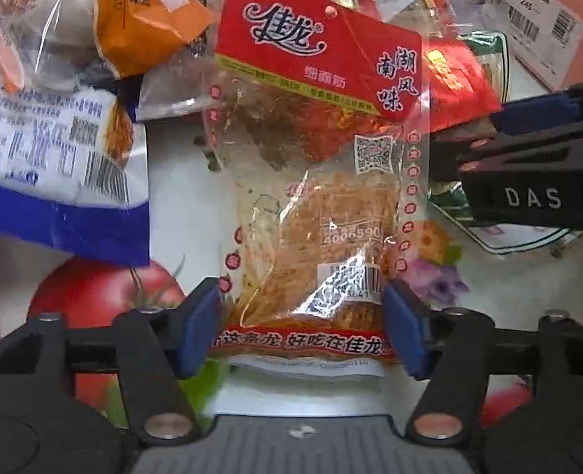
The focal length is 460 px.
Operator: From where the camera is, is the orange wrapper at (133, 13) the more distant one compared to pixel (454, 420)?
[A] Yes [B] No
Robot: [A] Yes
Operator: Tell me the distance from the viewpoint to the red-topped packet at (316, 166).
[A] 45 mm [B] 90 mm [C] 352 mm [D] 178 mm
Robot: [D] 178 mm
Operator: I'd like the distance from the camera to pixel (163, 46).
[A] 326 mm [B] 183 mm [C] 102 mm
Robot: [B] 183 mm
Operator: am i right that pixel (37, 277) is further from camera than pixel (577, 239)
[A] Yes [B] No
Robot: [B] No
